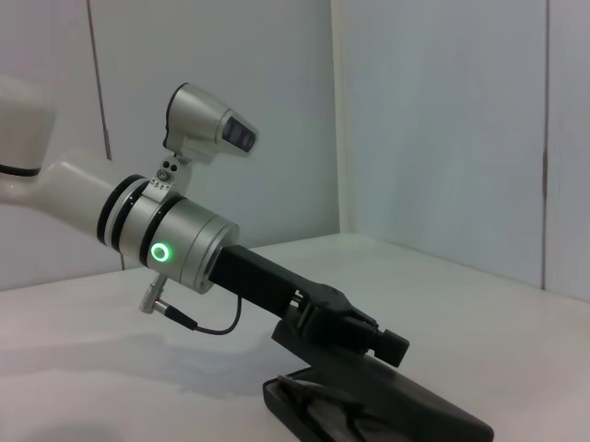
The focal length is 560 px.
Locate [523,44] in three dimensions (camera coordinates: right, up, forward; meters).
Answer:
(0.227, 0.182, 0.577)

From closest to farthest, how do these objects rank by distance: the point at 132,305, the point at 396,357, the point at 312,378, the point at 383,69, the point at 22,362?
the point at 396,357 → the point at 312,378 → the point at 22,362 → the point at 132,305 → the point at 383,69

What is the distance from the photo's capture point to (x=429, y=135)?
28.72 inches

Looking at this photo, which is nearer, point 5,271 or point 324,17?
point 5,271

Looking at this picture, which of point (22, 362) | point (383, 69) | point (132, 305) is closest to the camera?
point (22, 362)

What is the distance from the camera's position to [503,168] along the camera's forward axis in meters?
0.631

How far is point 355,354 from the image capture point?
35.2 cm

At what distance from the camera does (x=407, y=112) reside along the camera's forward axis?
756 mm

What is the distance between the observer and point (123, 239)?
0.361 m

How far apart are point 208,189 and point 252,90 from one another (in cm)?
15.6

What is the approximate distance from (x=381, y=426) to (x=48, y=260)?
52.4cm

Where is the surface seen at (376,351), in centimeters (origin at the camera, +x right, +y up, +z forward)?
(4.8, -8.2, 35.7)

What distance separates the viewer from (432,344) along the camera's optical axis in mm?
511

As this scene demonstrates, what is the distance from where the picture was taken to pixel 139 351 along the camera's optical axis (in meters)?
0.518

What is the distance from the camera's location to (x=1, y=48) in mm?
643

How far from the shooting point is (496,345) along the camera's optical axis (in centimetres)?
50.3

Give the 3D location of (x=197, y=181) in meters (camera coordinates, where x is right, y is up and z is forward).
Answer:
(-0.148, 0.058, 0.799)

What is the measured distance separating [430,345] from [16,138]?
37.3 centimetres

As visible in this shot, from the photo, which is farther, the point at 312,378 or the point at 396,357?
the point at 312,378

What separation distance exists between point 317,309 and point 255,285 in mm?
47

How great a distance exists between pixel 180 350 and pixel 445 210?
39.3cm

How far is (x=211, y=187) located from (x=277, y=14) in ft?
0.870

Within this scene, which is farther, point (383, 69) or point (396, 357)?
point (383, 69)
